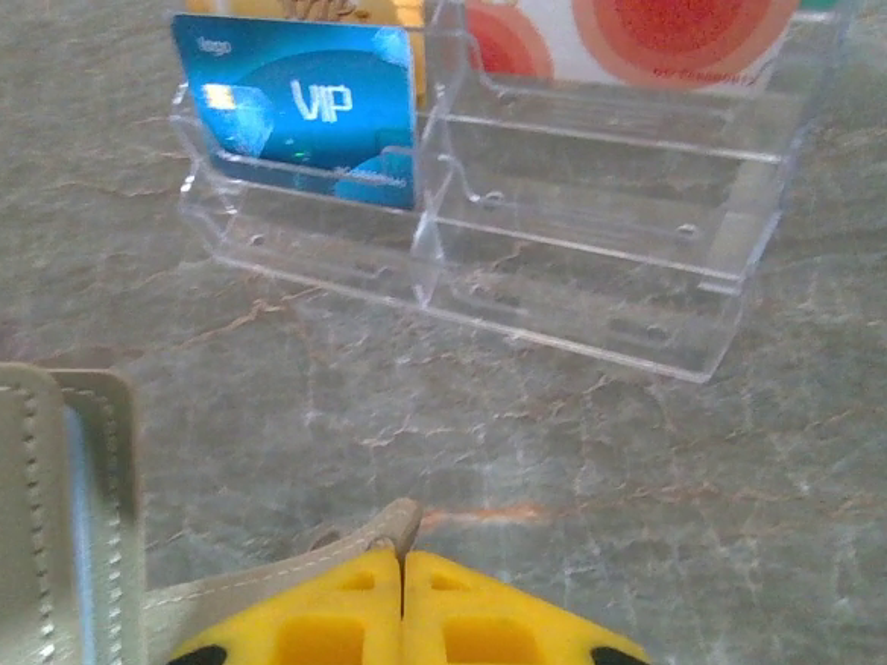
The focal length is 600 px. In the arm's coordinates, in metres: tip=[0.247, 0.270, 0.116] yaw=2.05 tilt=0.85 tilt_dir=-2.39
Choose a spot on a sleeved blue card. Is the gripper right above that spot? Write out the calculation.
Sleeved blue card: at (298, 94)
Where the gripper would land: (503, 581)
Offset right in the picture ≈ -0.049 m
Offset up in the picture ≈ 0.148 m
Picture right, in the arm's axes = (cos(yaw), sin(yaw)) = (cos(2.05), sin(2.05)) = (-0.461, 0.887)
Picture up, in the arm's axes = (-sin(yaw), cos(yaw)) = (-0.887, -0.461)
Move = offset right * picture right + offset up * picture up = -0.049 * (-0.461, 0.887) + 0.148 * (-0.887, -0.461) = (-0.109, -0.112) m
New position = tip + move = (0.247, 0.270) + (-0.109, -0.112) = (0.138, 0.158) m
Length of the move = sqrt((-0.109)^2 + (-0.112)^2) = 0.156 m
Lined up (within 0.02 m)? 0.156 >= 0.02, so no
